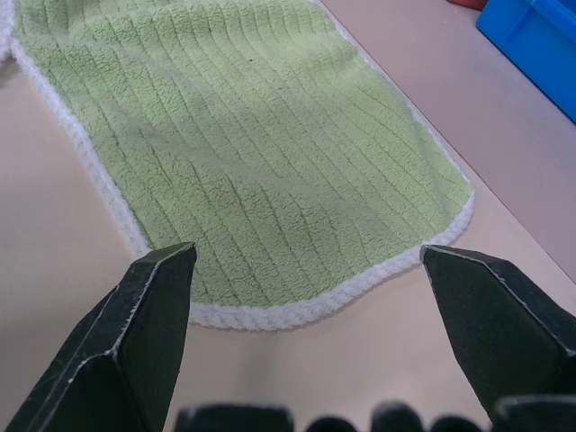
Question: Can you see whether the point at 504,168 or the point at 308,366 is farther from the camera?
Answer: the point at 504,168

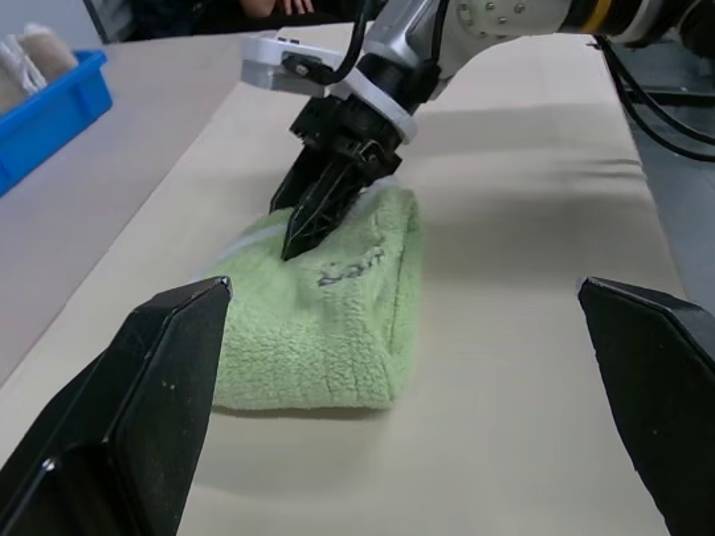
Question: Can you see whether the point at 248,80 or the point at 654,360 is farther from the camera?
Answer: the point at 248,80

